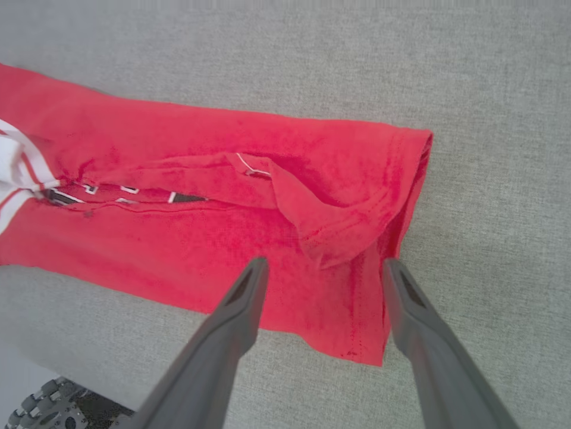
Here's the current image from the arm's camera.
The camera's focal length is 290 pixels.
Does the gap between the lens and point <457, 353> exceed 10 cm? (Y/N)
N.
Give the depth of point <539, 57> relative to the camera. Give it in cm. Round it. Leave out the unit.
16
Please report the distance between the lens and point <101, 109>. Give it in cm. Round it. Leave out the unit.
23
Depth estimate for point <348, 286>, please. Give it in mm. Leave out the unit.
155
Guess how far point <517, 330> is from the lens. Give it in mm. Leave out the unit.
138
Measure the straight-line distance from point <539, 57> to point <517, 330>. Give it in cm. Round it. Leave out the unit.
16
